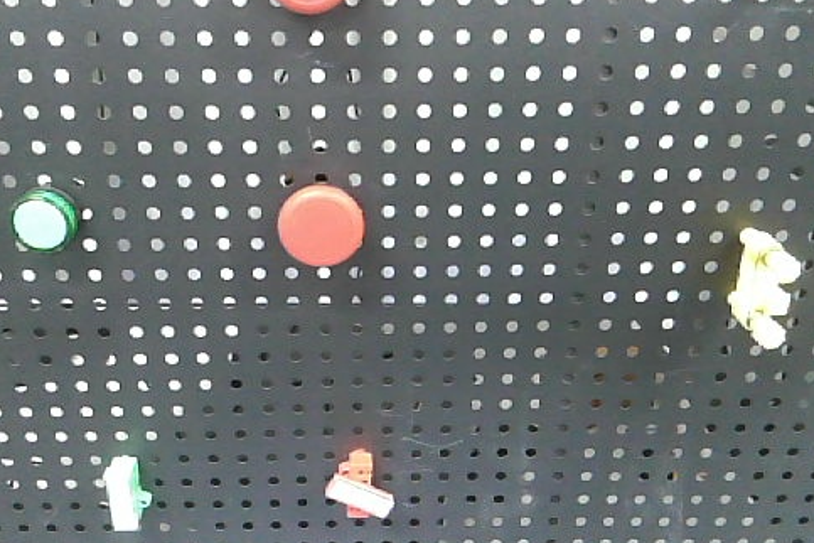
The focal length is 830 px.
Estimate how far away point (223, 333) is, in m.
0.417
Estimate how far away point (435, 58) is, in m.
0.361
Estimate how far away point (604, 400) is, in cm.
44.0
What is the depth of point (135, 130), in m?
0.371
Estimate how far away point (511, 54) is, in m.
0.362
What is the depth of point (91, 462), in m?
0.454
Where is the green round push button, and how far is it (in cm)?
(44, 220), 37.8 cm
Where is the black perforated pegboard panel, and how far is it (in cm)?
(224, 301), 41.0 cm
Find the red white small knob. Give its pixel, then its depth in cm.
(353, 486), 44.6 cm
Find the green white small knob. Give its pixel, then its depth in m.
(128, 498), 0.442 m
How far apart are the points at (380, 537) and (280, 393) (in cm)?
11.1
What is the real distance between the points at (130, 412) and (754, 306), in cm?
31.6
